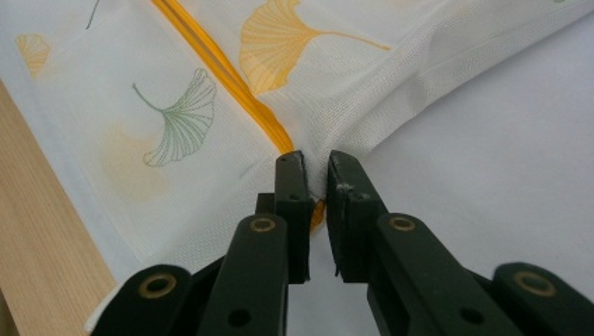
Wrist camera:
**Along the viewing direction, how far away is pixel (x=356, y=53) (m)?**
0.142 metres

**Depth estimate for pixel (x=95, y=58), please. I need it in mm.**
210 millimetres

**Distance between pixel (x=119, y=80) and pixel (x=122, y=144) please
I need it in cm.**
4.8 centimetres

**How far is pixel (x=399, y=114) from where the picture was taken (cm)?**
13.0 centimetres

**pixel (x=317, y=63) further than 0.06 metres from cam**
Yes

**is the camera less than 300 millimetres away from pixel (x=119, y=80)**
Yes

